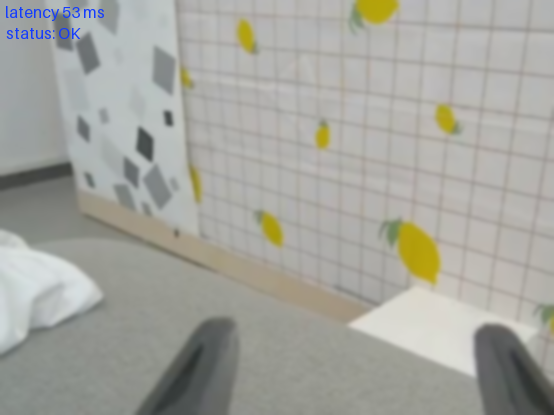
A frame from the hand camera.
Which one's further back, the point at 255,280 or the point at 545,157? The point at 255,280.
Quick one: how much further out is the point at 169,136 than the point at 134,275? 0.82m.
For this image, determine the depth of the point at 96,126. 1.52m.
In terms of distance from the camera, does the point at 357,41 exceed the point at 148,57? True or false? False.
